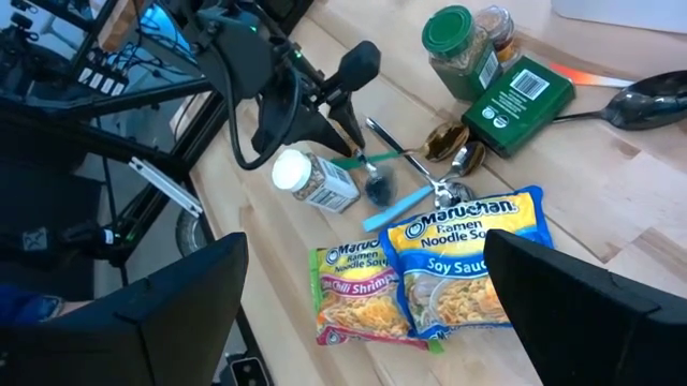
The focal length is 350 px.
| the white-lidded spice jar at pixel (320, 183) - width (cm) | 5.2 |
